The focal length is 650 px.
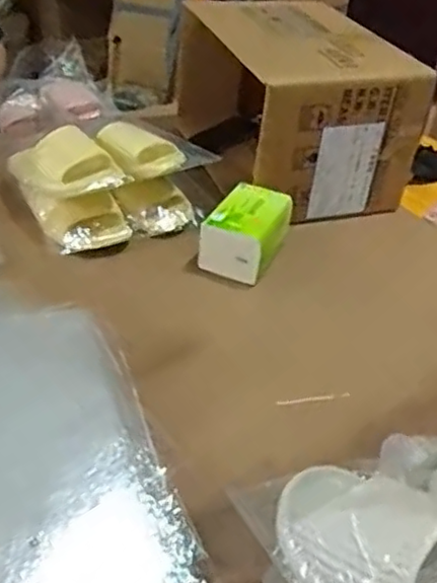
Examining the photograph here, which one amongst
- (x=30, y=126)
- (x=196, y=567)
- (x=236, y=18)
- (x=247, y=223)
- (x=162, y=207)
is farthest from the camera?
(x=30, y=126)

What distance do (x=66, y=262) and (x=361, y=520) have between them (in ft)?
1.909

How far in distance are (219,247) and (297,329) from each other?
237 mm

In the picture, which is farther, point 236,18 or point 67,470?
point 236,18

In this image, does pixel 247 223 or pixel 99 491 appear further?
pixel 247 223

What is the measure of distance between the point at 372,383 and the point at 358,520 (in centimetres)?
65.1

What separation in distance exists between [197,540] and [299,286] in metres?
0.495

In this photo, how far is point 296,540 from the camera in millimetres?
442

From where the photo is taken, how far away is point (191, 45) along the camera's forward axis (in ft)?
3.770

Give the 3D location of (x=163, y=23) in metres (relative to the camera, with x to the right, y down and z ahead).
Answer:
(-0.169, -0.831, 1.989)

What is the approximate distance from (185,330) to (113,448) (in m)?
0.371

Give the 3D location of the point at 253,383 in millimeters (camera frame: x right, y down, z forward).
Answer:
(58, 147, 1045)

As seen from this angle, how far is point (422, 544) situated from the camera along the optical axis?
0.395m

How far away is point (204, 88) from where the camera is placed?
1216 mm

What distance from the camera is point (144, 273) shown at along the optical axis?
93.5cm

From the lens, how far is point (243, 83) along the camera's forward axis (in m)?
1.209

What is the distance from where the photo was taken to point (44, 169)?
34.30 inches

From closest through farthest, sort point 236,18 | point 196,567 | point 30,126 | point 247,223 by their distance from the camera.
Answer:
point 196,567 → point 247,223 → point 236,18 → point 30,126

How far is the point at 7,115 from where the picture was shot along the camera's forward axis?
1297 millimetres

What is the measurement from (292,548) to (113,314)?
21.56 inches

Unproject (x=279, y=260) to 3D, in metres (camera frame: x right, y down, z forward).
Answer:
(0.094, -0.049, 0.990)

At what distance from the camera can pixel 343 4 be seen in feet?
7.420

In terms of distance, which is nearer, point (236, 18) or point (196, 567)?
point (196, 567)
